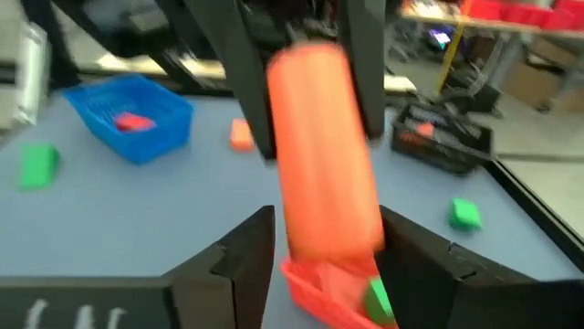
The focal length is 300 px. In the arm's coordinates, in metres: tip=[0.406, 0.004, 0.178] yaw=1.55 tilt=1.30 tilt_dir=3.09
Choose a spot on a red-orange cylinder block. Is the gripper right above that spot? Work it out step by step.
Red-orange cylinder block: pixel (325, 170)
Spot straight below the gripper: (321, 216)
Gap right in the image ≈ -0.004 m
Gap up in the image ≈ -0.008 m, after correcting for the viewing angle (in raw pixels, the point is above the landing spot)
Image right, in the arm's axes = (cos(yaw), sin(yaw)) = (cos(1.55), sin(1.55)) = (0.021, 1.000)
Image up, in the arm's axes = (-sin(yaw), cos(yaw)) = (-1.000, 0.021)
Move = gap right × image right + gap up × image up = -0.004 × (0.021, 1.000) + (-0.008) × (-1.000, 0.021) = (0.008, -0.004) m
Goal = tip + move = (0.406, 0.004) + (0.008, -0.004) = (0.414, 0.000) m
Length of the move = √(0.008² + (-0.004)²) = 0.009 m
Lined up (within 0.02 m)? 0.009 < 0.02, so yes
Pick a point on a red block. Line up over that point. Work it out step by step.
Red block: pixel (130, 122)
Spot straight below the gripper: (321, 216)
Gap right in the image ≈ -0.238 m
Gap up in the image ≈ 0.312 m
Image right, in the arm's axes = (cos(yaw), sin(yaw)) = (cos(1.55), sin(1.55)) = (0.021, 1.000)
Image up, in the arm's axes = (-sin(yaw), cos(yaw)) = (-1.000, 0.021)
Move = gap right × image right + gap up × image up = -0.238 × (0.021, 1.000) + 0.312 × (-1.000, 0.021) = (-0.317, -0.231) m
Goal = tip + move = (0.406, 0.004) + (-0.317, -0.231) = (0.089, -0.227) m
Length of the move = √((-0.317)² + (-0.231)²) = 0.392 m
Lined up before the move (within 0.02 m)? 0.392 ≥ 0.02, so no
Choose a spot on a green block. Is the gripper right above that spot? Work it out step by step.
Green block: pixel (39, 164)
Spot straight below the gripper: (321, 216)
Gap right in the image ≈ -0.303 m
Gap up in the image ≈ 0.210 m
Image right, in the arm's axes = (cos(yaw), sin(yaw)) = (cos(1.55), sin(1.55)) = (0.021, 1.000)
Image up, in the arm's axes = (-sin(yaw), cos(yaw)) = (-1.000, 0.021)
Move = gap right × image right + gap up × image up = -0.303 × (0.021, 1.000) + 0.210 × (-1.000, 0.021) = (-0.216, -0.299) m
Goal = tip + move = (0.406, 0.004) + (-0.216, -0.299) = (0.190, -0.295) m
Length of the move = √((-0.216)² + (-0.299)²) = 0.369 m
Lined up (within 0.02 m)? 0.369 ≥ 0.02, so no
